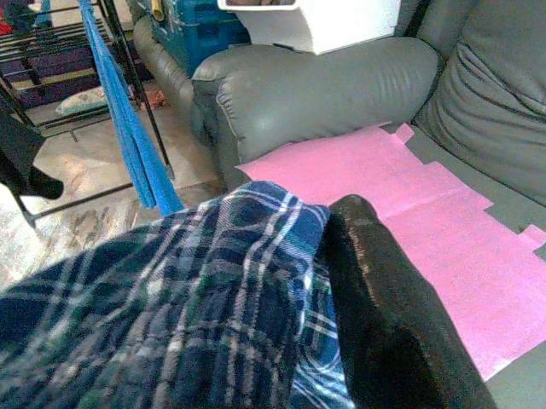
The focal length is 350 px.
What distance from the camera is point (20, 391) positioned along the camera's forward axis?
75mm

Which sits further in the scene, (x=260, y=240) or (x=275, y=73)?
(x=275, y=73)

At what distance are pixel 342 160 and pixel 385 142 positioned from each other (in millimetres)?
125

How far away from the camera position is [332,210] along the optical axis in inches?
3.52

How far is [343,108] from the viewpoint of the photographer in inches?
31.62

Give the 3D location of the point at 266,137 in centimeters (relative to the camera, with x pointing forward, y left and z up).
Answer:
(75.2, 1.3, 13.7)

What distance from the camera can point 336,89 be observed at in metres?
0.80

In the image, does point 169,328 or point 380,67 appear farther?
point 380,67

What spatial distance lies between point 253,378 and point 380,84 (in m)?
0.87

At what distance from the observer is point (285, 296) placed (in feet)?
0.23

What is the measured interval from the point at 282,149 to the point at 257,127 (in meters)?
0.07

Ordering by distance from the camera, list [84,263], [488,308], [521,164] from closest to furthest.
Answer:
[84,263], [488,308], [521,164]

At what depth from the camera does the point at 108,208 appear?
1.30 metres

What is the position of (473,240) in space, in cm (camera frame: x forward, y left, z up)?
(59.4, -34.6, -6.8)

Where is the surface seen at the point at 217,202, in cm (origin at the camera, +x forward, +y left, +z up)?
(9.6, 1.5, 0.0)

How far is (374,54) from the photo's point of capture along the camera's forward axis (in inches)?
33.98

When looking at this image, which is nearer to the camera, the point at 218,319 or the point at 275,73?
the point at 218,319

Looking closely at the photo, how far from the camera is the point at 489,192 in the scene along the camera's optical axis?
692 mm

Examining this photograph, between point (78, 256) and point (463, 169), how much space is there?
809 mm

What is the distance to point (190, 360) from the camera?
6.0cm

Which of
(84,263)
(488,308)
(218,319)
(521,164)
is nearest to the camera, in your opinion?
(218,319)

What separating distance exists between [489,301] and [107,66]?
2.833ft
